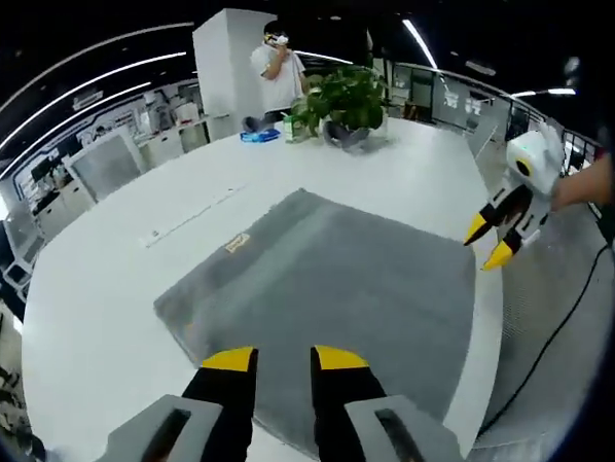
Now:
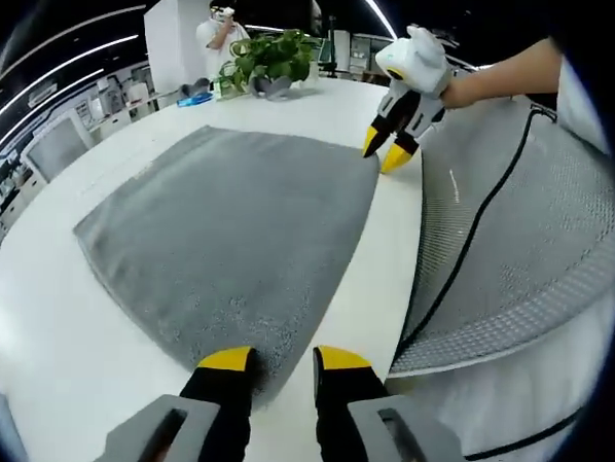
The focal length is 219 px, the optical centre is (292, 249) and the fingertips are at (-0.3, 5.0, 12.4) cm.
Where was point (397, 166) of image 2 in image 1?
[497, 265]
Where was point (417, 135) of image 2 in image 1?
[525, 236]
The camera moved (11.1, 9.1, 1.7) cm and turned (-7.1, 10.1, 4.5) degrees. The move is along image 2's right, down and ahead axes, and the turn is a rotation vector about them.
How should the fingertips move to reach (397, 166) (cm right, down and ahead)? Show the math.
Same point in image 1: (497, 265)
Lens distortion: too large to triangulate
Depth by eye ≈ 24.5 cm
Right of the camera ≈ 13.6 cm
Down from the camera ≈ -10.8 cm
From the fingertips = (right, down, depth) - fingertips = (13.6, -10.8, 24.5) - (-0.3, 5.0, 12.4) = (13.9, -15.8, 12.1) cm
Between the fingers? no
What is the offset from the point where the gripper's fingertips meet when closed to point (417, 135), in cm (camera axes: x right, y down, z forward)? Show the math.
Same point in image 1: (525, 236)
Lens distortion: too large to triangulate
Depth by eye ≈ 20.8 cm
Right of the camera ≈ 15.3 cm
Down from the camera ≈ -13.9 cm
From the fingertips = (right, down, depth) - fingertips = (15.3, -13.9, 20.8) - (-0.3, 5.0, 12.4) = (15.6, -18.9, 8.4) cm
Between the fingers? no
